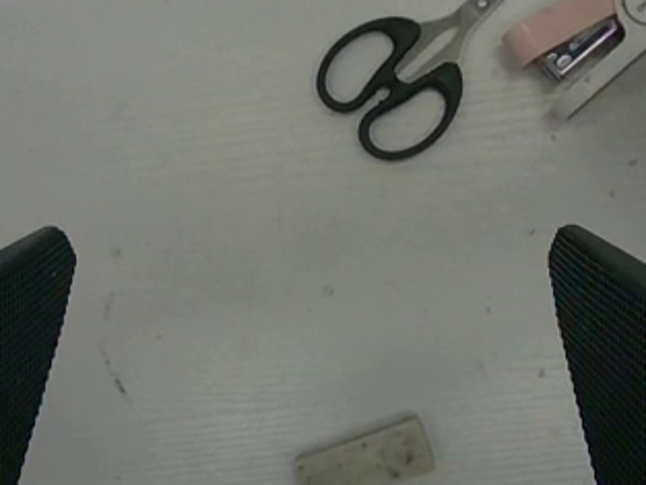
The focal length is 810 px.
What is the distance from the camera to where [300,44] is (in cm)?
33.9

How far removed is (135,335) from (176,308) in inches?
0.82

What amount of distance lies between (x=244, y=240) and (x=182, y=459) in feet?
0.305

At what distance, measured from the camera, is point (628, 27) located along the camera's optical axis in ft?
0.976

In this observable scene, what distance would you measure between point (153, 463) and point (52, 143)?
14.3 centimetres

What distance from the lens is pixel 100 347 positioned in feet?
1.142

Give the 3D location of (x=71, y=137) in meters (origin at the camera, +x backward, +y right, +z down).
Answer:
(-0.351, -0.110, -0.046)

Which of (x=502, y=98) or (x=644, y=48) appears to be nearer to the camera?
(x=644, y=48)

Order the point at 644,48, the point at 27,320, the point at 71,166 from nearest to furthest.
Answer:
the point at 27,320
the point at 644,48
the point at 71,166

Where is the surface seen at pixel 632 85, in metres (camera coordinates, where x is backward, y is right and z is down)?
(-0.321, 0.127, -0.064)

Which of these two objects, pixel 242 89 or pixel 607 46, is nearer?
pixel 607 46

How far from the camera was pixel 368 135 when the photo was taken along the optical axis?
0.331 m

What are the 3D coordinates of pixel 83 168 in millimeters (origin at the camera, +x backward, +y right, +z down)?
(-350, -104, -33)

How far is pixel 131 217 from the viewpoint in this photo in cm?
34.7

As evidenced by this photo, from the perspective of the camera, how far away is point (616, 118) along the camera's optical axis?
0.322m

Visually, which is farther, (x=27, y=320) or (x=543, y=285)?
(x=543, y=285)

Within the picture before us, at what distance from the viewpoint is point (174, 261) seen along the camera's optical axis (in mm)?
345

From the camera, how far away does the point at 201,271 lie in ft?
1.126

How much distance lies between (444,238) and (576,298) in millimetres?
199

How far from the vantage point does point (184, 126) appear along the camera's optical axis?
0.345m

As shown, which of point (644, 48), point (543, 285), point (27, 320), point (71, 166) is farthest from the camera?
point (71, 166)

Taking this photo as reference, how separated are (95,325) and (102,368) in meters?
0.018
